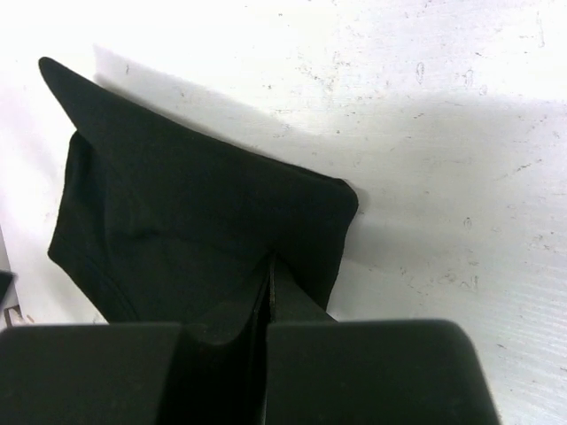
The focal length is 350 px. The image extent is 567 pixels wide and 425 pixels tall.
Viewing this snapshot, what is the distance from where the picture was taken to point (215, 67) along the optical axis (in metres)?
0.161

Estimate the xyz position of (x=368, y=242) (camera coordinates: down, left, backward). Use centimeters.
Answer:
(1.0, -3.2, -13.2)

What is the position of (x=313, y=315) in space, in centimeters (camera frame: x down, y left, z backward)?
(2.4, -0.7, -8.2)

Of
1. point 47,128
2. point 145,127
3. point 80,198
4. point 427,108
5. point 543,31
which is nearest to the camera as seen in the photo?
point 543,31

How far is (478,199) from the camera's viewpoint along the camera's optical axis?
0.345 ft

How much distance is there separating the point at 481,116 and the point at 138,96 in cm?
18.3

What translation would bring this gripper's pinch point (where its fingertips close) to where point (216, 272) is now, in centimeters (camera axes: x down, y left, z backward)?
(0.9, 3.0, -2.7)

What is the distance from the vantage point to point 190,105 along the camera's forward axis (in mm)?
178

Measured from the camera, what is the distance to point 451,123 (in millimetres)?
105

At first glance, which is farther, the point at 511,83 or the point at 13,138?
the point at 13,138

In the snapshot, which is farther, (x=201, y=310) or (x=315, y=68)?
(x=201, y=310)

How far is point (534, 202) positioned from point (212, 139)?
0.412ft

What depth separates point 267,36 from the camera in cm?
14.0

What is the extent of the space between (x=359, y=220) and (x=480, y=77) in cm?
6.0

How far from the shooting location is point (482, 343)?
11.4cm

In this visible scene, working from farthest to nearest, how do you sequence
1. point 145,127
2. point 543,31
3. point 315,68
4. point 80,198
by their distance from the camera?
point 80,198, point 145,127, point 315,68, point 543,31

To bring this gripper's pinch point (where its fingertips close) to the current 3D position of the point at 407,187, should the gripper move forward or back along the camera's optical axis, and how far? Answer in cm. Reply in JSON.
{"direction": "back", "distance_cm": 3.1}

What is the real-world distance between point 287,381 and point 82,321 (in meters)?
0.404

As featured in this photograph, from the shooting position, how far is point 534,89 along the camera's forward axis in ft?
0.299

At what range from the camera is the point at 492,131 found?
0.099 m

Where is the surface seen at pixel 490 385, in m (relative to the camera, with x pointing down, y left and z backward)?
(0.057, -0.069, -0.115)

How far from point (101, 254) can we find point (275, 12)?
0.189 meters

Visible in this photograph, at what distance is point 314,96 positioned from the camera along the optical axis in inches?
5.22

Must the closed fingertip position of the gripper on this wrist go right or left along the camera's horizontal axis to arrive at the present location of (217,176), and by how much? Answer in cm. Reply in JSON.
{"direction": "left", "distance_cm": 2.6}

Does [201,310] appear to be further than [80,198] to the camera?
No

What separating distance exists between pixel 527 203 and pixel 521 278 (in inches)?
0.90

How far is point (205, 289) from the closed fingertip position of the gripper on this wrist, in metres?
0.053
